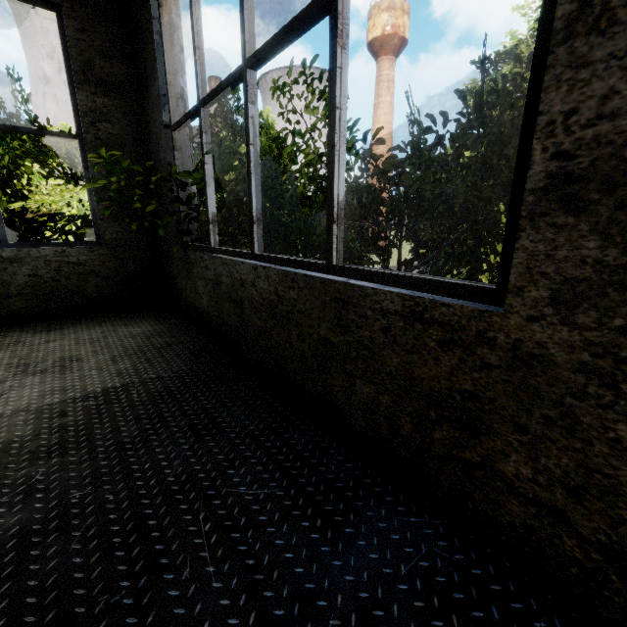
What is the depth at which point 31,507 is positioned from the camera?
1362 millimetres

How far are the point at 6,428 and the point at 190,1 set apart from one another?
349 centimetres

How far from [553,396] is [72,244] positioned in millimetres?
5086

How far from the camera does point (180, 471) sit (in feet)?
5.14

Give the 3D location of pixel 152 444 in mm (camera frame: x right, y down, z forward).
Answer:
(-906, 735, 1763)

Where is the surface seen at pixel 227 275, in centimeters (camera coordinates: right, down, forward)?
(-76, -33, 276)

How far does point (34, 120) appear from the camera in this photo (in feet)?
32.2

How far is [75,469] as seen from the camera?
1.58m

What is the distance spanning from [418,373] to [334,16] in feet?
5.51

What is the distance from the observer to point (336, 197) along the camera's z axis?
5.45 feet

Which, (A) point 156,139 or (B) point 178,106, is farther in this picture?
(A) point 156,139

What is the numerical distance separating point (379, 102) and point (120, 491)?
234 feet

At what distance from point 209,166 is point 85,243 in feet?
7.84

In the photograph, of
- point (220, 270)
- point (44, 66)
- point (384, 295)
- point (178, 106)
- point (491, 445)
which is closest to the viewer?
point (491, 445)

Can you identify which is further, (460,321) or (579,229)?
(460,321)

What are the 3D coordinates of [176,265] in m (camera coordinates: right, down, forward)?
(-1.75, -0.61, 4.01)

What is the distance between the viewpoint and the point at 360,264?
4348mm

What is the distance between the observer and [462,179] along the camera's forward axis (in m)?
4.16

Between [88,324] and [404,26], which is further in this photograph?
[404,26]

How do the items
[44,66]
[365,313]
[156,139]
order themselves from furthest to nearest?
[44,66] → [156,139] → [365,313]

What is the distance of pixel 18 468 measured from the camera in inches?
62.2

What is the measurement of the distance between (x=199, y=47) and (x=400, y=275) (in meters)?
2.86

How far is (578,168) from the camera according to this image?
2.69ft
